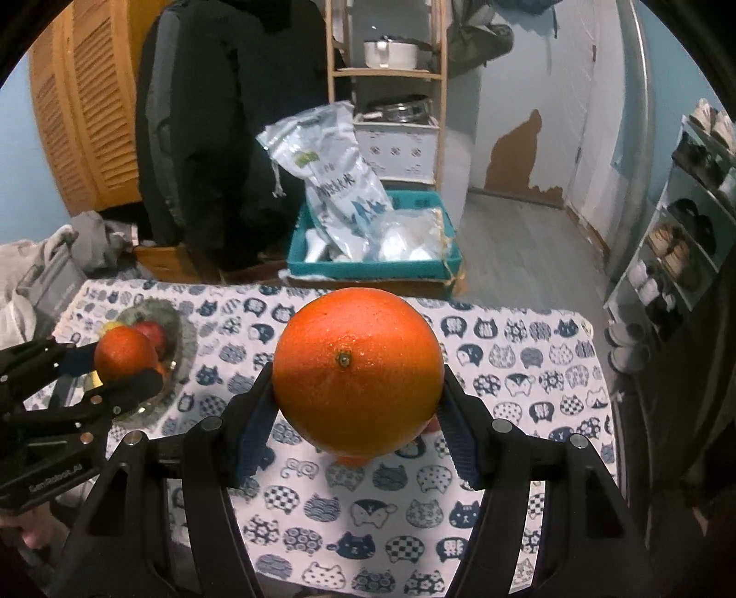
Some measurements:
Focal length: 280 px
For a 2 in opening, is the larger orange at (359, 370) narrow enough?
No.

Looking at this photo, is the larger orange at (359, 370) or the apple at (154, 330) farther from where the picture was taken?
The apple.

